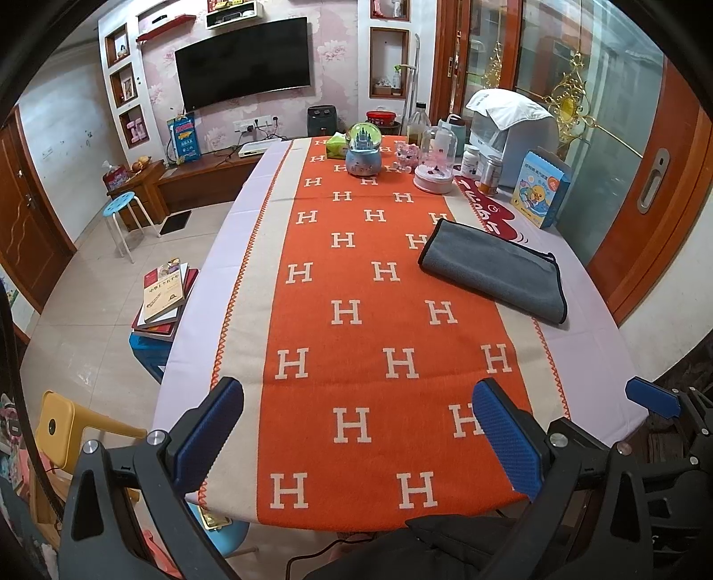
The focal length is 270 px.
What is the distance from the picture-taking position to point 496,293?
1.417ft

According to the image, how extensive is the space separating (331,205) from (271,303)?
0.993ft

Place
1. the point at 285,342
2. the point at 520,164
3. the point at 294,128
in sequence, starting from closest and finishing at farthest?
the point at 285,342 < the point at 520,164 < the point at 294,128

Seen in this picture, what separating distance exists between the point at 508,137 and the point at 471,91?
817 millimetres

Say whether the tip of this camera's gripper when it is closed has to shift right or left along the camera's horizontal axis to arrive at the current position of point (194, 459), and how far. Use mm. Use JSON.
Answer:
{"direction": "left", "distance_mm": 52}

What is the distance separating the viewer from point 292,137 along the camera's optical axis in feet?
6.61

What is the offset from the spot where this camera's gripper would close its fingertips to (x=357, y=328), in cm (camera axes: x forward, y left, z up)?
(27.7, -0.4, -0.4)

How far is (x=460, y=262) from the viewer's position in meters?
0.47

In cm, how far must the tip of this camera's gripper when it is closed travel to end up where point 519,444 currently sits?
8.2

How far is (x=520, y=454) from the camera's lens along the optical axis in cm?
7.0

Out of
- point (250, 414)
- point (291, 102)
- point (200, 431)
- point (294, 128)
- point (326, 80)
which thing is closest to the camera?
point (200, 431)

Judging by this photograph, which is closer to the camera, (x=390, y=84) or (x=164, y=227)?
(x=390, y=84)

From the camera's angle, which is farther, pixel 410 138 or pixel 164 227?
pixel 164 227

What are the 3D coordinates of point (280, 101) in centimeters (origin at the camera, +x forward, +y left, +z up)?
(175.1, 61.6, 165.5)

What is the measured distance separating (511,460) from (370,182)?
72.3 cm

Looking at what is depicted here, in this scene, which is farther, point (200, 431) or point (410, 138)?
point (410, 138)

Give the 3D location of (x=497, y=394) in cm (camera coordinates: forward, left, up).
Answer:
(9.5, -5.7, -3.7)

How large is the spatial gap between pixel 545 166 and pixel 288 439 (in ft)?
2.54

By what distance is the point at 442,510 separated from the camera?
9.60 inches

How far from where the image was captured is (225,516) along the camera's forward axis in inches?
9.48

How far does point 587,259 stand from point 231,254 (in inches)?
35.84

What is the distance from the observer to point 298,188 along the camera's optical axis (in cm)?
67.8

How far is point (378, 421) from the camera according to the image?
0.32 m

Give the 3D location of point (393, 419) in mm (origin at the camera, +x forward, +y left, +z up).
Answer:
(322, -48, -147)

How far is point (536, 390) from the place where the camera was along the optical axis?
0.33 meters

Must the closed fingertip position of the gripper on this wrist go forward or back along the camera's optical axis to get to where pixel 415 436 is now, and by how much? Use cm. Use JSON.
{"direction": "forward", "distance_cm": 17.6}

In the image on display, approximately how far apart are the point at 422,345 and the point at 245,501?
1.059 ft
